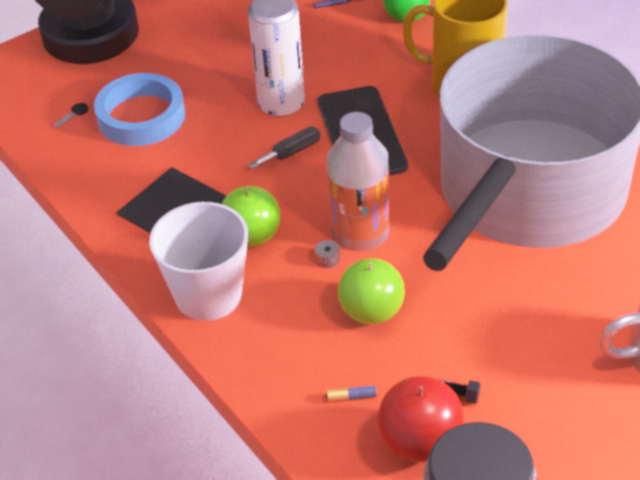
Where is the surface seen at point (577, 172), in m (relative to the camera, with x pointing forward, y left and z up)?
(1.187, -0.241, 0.063)

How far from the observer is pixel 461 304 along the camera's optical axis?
1.214 metres

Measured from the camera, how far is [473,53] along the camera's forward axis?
1.302 meters

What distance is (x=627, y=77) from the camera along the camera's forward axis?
50.13 inches

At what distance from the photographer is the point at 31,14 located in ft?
9.029

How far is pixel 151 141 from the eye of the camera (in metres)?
1.396

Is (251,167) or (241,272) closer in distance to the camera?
(241,272)

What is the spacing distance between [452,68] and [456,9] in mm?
153

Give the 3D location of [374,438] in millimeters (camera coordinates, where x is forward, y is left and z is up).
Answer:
(1111, -48, -174)

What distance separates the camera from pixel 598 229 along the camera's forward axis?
1265mm

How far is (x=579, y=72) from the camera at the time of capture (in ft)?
4.352

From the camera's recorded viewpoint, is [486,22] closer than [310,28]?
Yes

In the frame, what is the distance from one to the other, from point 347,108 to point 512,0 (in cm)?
139.3

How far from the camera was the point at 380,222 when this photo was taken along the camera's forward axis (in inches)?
49.27

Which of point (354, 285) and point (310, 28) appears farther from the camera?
point (310, 28)

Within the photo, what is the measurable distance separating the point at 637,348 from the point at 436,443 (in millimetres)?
250

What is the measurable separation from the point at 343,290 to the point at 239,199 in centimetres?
15.2

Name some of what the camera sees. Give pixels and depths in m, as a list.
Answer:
- gear [327, 254]: 1.247 m
- can [277, 56]: 1.356 m
